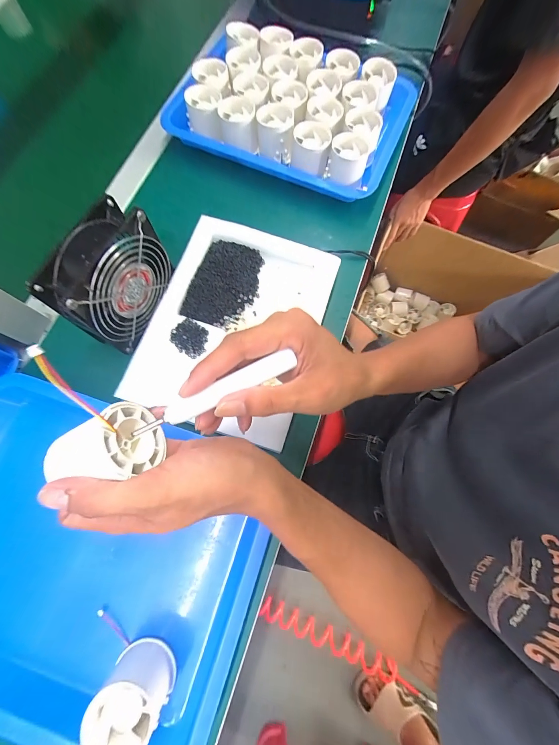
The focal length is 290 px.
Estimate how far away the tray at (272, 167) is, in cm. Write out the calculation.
Edge pixels: (161, 116), (411, 116)
Real size ≈ 38.1 cm
Size in pixels = 411 - 161 = 250 px
Distance from the camera = focal length · real size / size in pixels = 290 · 38.1 / 250 = 44.2 cm
